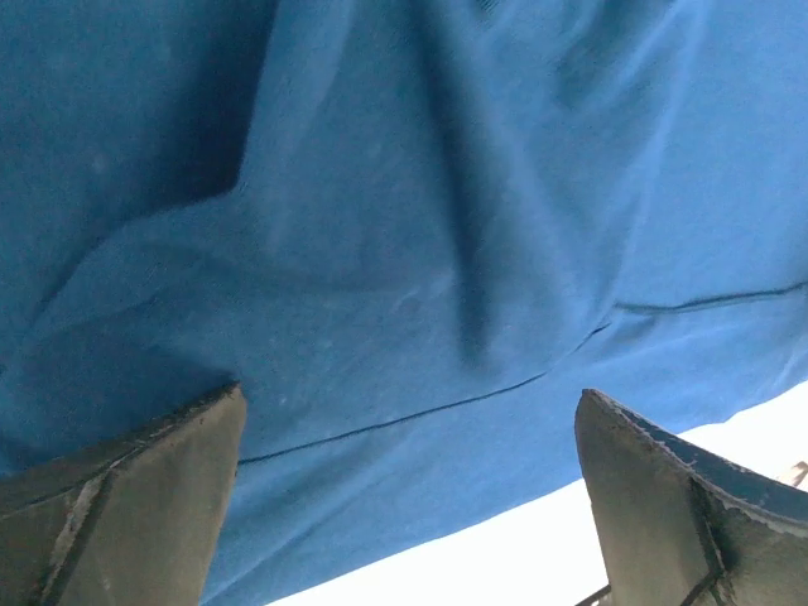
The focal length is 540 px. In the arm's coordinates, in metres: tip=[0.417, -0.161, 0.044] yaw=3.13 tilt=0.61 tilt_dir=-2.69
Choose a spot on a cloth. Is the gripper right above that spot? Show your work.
Cloth: pixel (428, 213)
Spot straight below the gripper: (372, 353)
Gap right in the image ≈ 0.019 m
Gap up in the image ≈ 0.042 m
Image right, in the arm's axes = (cos(yaw), sin(yaw)) = (cos(3.13), sin(3.13)) = (-1.000, 0.012)
Image up, in the arm's axes = (-sin(yaw), cos(yaw)) = (-0.012, -1.000)
Move = gap right · image right + gap up · image up = 0.019 · (-1.000, 0.012) + 0.042 · (-0.012, -1.000) = (-0.020, -0.042) m
Goal = tip + move = (0.417, -0.161) + (-0.020, -0.042) = (0.397, -0.203) m
Distance to move = √((-0.020)² + (-0.042)²) = 0.047 m
Lined up (within 0.02 m)? 0.047 ≥ 0.02, so no
